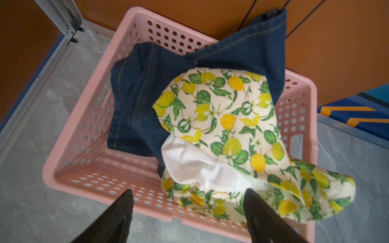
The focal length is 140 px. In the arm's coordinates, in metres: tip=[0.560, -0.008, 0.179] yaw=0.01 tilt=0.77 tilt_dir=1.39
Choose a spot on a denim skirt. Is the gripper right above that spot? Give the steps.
Denim skirt: at (144, 95)
Where the gripper would land: (175, 180)
Gap right in the picture ≈ -0.046 m
Gap up in the picture ≈ 0.109 m
Picture right, in the arm's axes = (cos(yaw), sin(yaw)) = (cos(0.01), sin(0.01)) = (1.000, 0.010)
Picture up, in the arm's axes = (-sin(yaw), cos(yaw)) = (-0.010, 1.000)
Move = gap right * picture right + gap up * picture up = -0.046 * (1.000, 0.010) + 0.109 * (-0.010, 1.000) = (-0.047, 0.109) m
New position = tip + move = (0.560, -0.008) + (-0.047, 0.109) = (0.513, 0.101) m
Length of the move = sqrt((-0.047)^2 + 0.109^2) = 0.119 m
Lined up (within 0.02 m)? 0.119 >= 0.02, so no
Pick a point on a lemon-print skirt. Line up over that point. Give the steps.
Lemon-print skirt: at (231, 117)
Where the gripper would land: (175, 180)
Gap right in the picture ≈ 0.073 m
Gap up in the picture ≈ 0.075 m
Picture right, in the arm's axes = (cos(yaw), sin(yaw)) = (cos(0.01), sin(0.01)) = (1.000, 0.010)
Picture up, in the arm's axes = (-sin(yaw), cos(yaw)) = (-0.010, 1.000)
Move = gap right * picture right + gap up * picture up = 0.073 * (1.000, 0.010) + 0.075 * (-0.010, 1.000) = (0.072, 0.076) m
New position = tip + move = (0.560, -0.008) + (0.072, 0.076) = (0.632, 0.068) m
Length of the move = sqrt(0.072^2 + 0.076^2) = 0.105 m
Already lined up (within 0.02 m)? 0.105 >= 0.02, so no
